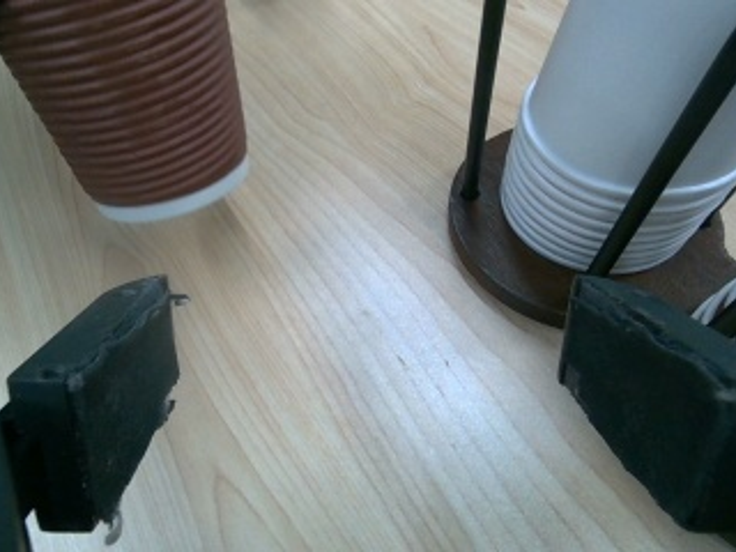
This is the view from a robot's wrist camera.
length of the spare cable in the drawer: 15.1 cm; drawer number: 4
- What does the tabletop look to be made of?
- It looks like light wood or a wood-grain laminate.
- Estimate the real-world distance between the brown cup located at column 129, row 104 and point column 376, row 97. Use inches.
- 6.4 inches or so.
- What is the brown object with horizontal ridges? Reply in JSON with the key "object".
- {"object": "cup"}
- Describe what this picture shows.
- Two dark gripper fingers reach over a light wood-grain table with a brown ridged cup on the left and a stack of white cups in a dark holder on the right.
- What distance is point column 670, row 442 from the camera at? Use inches.
- Somewhere near 2.9 inches.
- What's the distance to point column 732, row 509 from the camera position? Use inches.
- 2.7 inches, roughly.
- What depth does the camera see the brown cup located at column 129, row 104 at? Use inches.
- The camera is 5.7 inches from the brown cup located at column 129, row 104.
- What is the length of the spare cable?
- The spare cable is 15.1 cm long.
